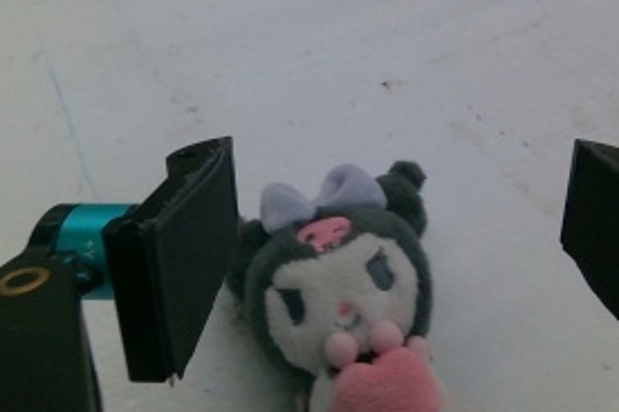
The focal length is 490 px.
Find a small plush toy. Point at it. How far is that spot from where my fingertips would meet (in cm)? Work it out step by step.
Where the fingertips would meet: pixel (398, 172), depth ≈ 11.2 cm
Small plush toy: pixel (328, 276), depth ≈ 14.5 cm
Forward = object depth − fingertip depth = 14.5 − 11.2 = 3.3 cm
Right of the fingertips ≈ -1.8 cm
Down from the fingertips ≈ 3.3 cm
Distance = √(forward² + right² + down²) = √(3.3² + (-1.8)² + 3.3²) = 5.0 cm
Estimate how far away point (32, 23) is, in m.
0.32
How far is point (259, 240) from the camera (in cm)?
17.7
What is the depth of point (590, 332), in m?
0.19
